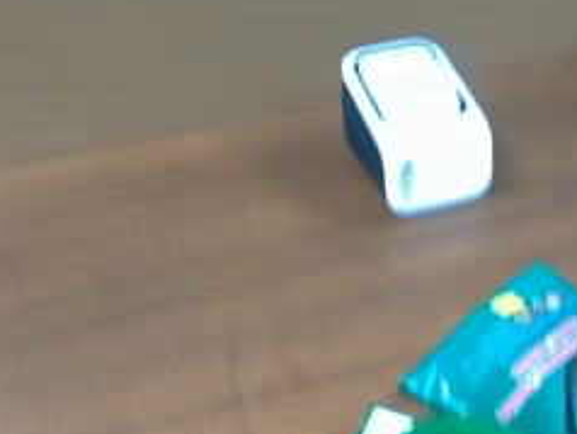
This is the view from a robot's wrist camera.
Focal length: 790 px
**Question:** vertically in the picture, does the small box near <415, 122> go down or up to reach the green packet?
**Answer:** Down

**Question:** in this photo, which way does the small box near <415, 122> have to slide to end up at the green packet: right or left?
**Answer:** Right

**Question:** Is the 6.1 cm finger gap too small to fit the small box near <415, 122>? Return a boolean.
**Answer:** True

